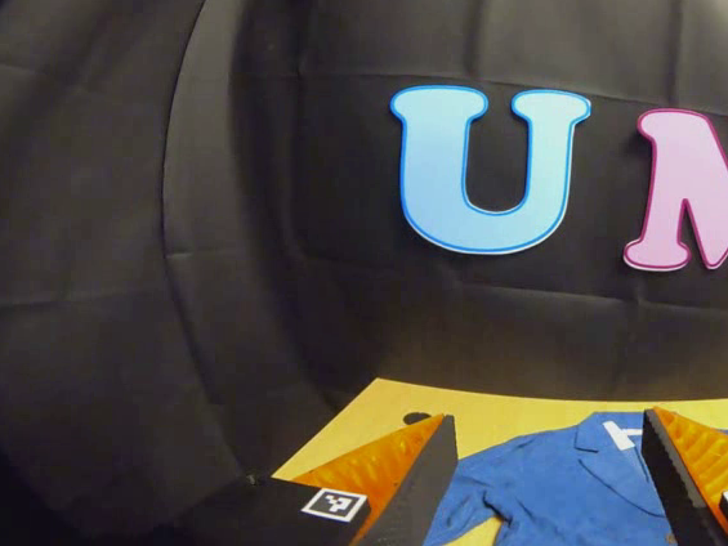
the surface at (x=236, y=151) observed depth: 74 centimetres.
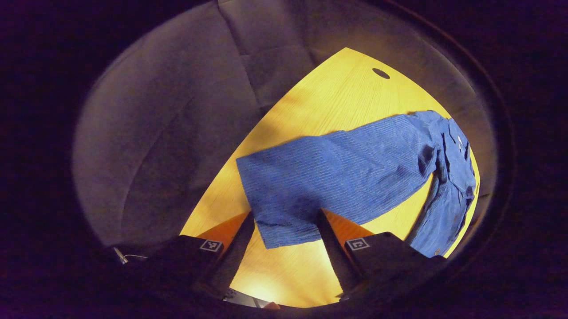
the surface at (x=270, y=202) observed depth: 18 centimetres.
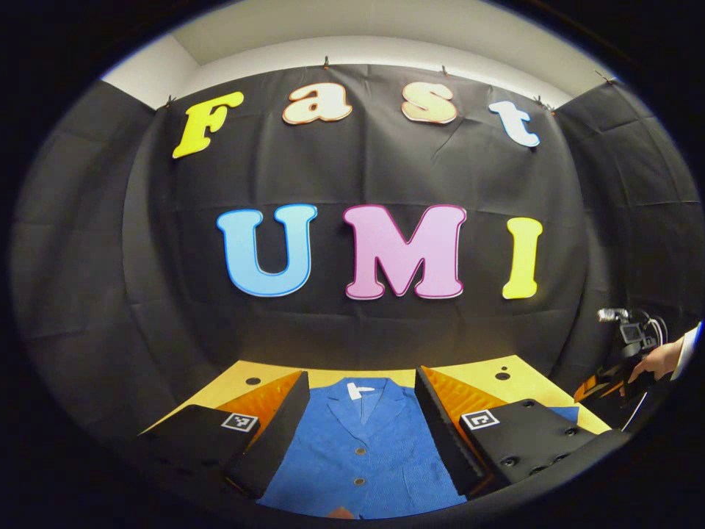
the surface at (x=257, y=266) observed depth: 68 centimetres.
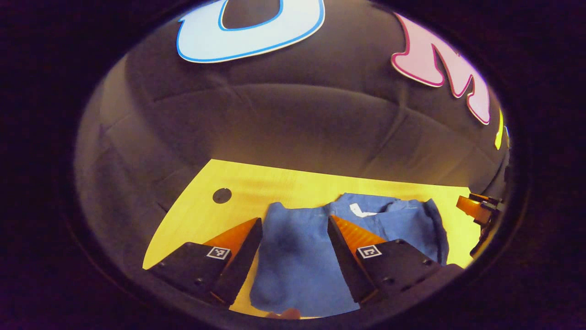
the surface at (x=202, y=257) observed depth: 6 centimetres.
